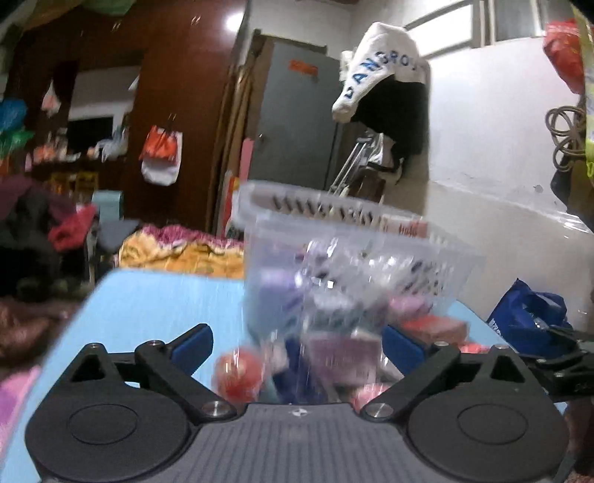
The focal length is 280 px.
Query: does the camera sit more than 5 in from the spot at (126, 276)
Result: Yes
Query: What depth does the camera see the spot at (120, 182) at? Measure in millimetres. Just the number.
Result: 1958
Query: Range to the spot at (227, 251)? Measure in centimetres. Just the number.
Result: 110.8
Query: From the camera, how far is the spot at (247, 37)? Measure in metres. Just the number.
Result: 2.078
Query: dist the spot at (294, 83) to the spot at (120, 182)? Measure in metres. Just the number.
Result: 1.808
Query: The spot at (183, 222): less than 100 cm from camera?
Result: No
